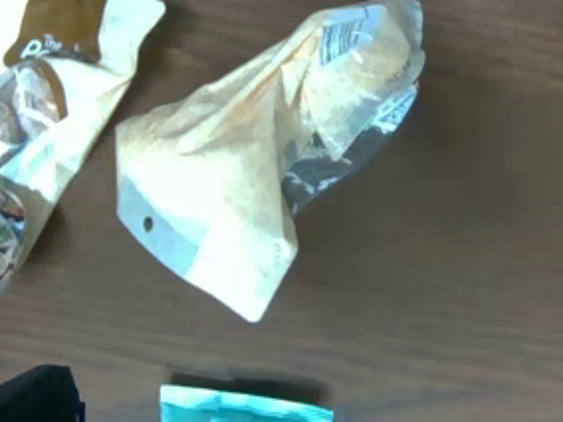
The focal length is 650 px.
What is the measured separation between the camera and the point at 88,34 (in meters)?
0.387

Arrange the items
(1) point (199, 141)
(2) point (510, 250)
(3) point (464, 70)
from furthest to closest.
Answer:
1. (3) point (464, 70)
2. (2) point (510, 250)
3. (1) point (199, 141)

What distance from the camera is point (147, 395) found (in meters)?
0.353

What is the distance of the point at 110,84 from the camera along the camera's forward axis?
0.359 m

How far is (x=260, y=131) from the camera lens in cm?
32.7

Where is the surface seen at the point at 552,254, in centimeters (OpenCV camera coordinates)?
(15.7, 2.6, 35.7)

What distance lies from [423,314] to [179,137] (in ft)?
0.530

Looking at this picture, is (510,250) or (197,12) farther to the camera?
(197,12)

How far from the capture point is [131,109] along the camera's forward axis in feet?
1.304

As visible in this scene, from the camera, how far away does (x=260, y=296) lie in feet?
1.037

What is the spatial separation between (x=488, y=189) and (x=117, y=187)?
0.210 m

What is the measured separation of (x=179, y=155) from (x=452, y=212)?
6.18 inches

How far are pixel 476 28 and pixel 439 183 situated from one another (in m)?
0.110

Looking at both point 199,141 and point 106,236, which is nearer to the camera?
point 199,141

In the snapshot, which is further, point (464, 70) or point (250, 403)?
point (464, 70)

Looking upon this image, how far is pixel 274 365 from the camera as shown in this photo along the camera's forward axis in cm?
35.3

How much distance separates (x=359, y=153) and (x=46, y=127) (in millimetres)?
170

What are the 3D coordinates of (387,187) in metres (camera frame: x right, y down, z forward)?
(0.063, -0.014, 0.375)

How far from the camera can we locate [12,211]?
1.160ft

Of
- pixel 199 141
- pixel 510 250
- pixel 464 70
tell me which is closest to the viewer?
pixel 199 141

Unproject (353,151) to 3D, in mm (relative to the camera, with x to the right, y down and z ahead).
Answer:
(43, -35, 377)

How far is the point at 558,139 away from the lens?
0.376m

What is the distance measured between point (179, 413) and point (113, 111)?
17.7 cm
